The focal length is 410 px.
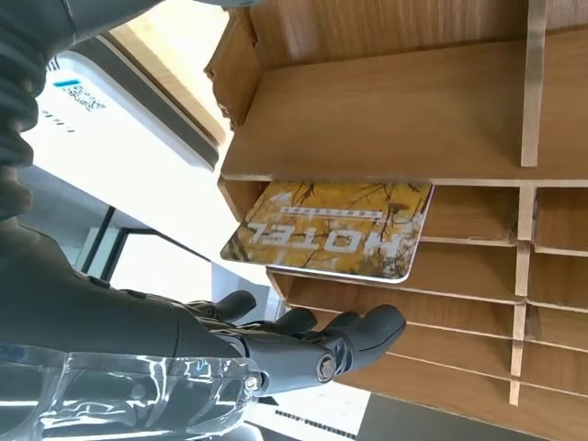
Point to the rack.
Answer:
(481, 119)

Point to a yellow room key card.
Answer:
[333,230]

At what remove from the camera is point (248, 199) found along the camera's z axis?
0.154 metres

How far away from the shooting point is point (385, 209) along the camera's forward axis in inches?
4.19

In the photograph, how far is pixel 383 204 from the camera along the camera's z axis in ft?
0.355

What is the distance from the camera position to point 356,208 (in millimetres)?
110

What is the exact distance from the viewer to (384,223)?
0.334 feet

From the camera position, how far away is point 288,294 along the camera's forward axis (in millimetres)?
191
